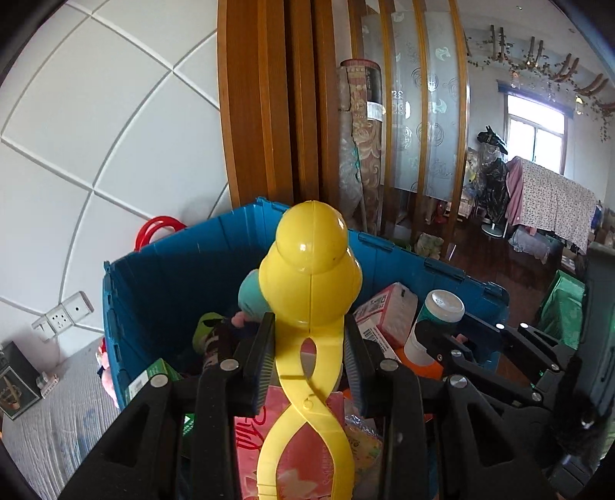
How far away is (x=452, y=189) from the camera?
946 mm

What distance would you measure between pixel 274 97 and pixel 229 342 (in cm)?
64.3

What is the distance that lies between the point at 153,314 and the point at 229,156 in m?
0.46

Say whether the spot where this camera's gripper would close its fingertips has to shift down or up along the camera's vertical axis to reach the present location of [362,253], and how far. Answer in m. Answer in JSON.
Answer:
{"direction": "up", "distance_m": 0.045}

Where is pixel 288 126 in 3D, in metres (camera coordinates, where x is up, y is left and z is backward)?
(0.408, 0.055, -0.643)

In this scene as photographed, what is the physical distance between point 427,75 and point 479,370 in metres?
1.17

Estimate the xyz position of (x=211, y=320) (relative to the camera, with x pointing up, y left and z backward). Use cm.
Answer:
(-11.9, 18.5, -42.8)

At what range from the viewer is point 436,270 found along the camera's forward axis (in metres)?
0.30

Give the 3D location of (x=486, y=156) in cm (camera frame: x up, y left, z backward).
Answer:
(87.3, -152.5, -142.2)

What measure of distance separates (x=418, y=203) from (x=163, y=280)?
3.646 feet

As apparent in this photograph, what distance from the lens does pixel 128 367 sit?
170 mm

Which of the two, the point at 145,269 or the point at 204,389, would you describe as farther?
the point at 145,269

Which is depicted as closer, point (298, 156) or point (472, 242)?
point (298, 156)

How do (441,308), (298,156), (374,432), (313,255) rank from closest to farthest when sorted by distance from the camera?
(313,255) < (441,308) < (374,432) < (298,156)

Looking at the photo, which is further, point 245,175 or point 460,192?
point 460,192

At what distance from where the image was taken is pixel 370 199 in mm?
1038

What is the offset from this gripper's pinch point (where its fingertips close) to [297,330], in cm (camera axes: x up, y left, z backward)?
(0.0, 0.4, 1.8)

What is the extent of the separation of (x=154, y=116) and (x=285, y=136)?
400 millimetres

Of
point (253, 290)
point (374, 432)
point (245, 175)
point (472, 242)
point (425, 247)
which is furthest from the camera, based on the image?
point (472, 242)

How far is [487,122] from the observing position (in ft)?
4.46

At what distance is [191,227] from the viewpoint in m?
0.43

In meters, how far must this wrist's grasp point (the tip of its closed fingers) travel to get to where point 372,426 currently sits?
0.14

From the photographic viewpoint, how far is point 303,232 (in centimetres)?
9.9

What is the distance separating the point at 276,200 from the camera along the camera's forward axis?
0.73 meters

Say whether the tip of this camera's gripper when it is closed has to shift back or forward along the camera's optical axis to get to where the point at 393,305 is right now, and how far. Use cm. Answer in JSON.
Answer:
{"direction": "forward", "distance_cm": 16.4}

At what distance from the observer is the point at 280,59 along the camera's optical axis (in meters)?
0.51

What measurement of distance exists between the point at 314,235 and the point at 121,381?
214 mm
